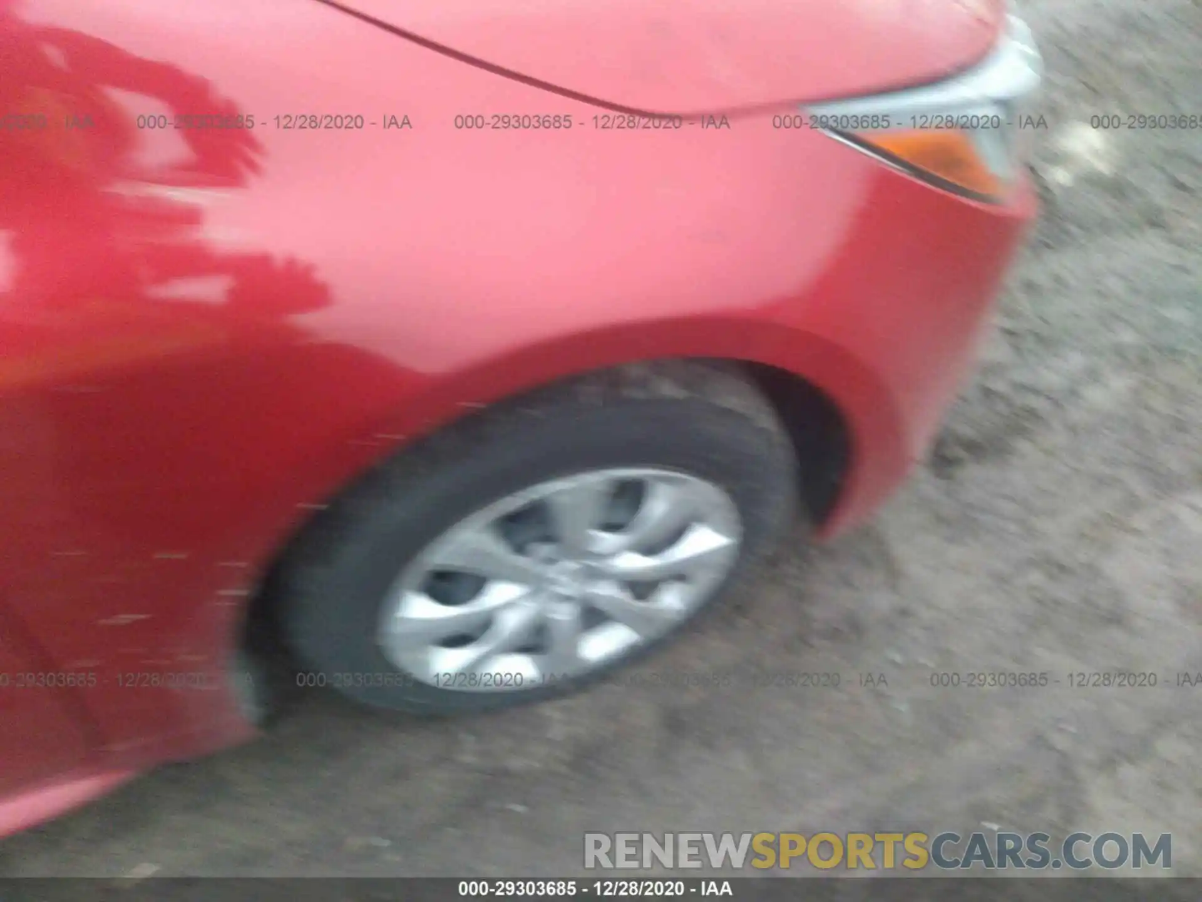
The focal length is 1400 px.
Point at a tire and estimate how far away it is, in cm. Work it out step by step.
Position in the image: (505, 466)
Endpoints: (285, 635), (779, 422)
Apparent size = sqrt((779 - 285)^2 + (635 - 422)^2) = 538 px
Actual size ≈ 57.9 cm
Distance from the camera = focal length * actual size / apparent size = 1400 * 57.9 / 538 = 150.7 cm
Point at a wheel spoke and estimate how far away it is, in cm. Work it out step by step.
Position in the image: (447, 618)
Endpoints: (384, 635), (529, 592)
Apparent size = sqrt((529 - 384)^2 + (635 - 592)^2) = 151 px
Actual size ≈ 17.6 cm
Distance from the camera = focal length * actual size / apparent size = 1400 * 17.6 / 151 = 163.2 cm
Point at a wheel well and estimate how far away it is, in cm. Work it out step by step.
Position in the image: (775, 385)
Endpoints: (246, 621), (842, 419)
Apparent size = sqrt((842 - 246)^2 + (621 - 419)^2) = 629 px
Actual size ≈ 75.3 cm
Distance from the camera = focal length * actual size / apparent size = 1400 * 75.3 / 629 = 167.6 cm
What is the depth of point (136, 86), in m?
1.233
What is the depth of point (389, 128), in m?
1.295
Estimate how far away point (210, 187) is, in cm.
124.8
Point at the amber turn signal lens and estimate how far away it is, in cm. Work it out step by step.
Position in the image: (939, 156)
Endpoints: (858, 134), (1001, 184)
Apparent size = sqrt((1001 - 858)^2 + (184 - 134)^2) = 151 px
Actual size ≈ 16.2 cm
Distance from the camera = focal length * actual size / apparent size = 1400 * 16.2 / 151 = 150.2 cm
